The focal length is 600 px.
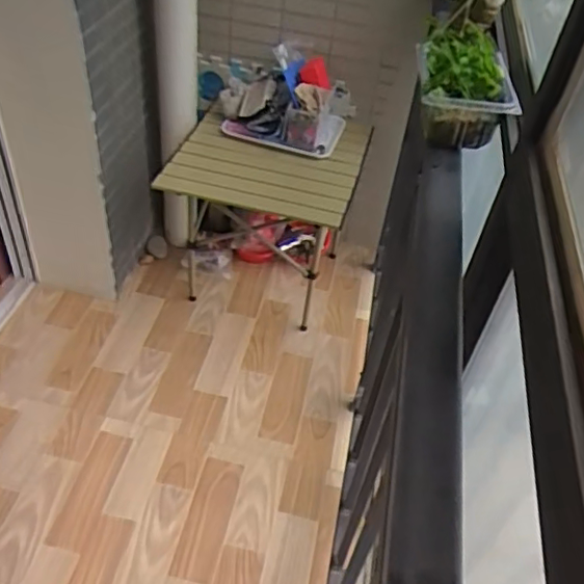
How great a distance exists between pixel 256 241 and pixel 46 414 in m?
0.813

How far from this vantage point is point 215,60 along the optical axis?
5.703 feet

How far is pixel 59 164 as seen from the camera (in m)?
1.586

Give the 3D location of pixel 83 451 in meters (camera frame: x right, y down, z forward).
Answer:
(-0.527, 0.403, 1.529)

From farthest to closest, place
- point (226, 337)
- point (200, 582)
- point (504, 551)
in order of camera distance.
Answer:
point (226, 337)
point (200, 582)
point (504, 551)

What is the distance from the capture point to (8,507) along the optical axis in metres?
1.368

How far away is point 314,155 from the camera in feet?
5.484

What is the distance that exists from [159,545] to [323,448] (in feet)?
1.560

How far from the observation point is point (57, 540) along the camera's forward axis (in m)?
1.354

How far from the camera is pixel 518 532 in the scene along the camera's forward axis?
1.048 meters

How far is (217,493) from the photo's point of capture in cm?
147.8

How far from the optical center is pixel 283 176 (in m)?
1.630

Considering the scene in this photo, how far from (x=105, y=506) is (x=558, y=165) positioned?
1.236 metres

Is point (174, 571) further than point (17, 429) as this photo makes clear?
No

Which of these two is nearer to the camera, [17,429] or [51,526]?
[51,526]

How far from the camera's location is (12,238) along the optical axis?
6.149 ft

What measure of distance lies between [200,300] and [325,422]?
23.34 inches

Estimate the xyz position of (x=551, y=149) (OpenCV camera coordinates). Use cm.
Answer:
(28.7, -15.8, 67.0)

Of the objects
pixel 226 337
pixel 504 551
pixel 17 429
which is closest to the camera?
pixel 504 551

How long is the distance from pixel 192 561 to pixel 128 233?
985 mm

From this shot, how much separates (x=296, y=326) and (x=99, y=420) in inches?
25.76

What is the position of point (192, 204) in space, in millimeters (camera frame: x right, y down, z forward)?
(-279, -247, 1699)
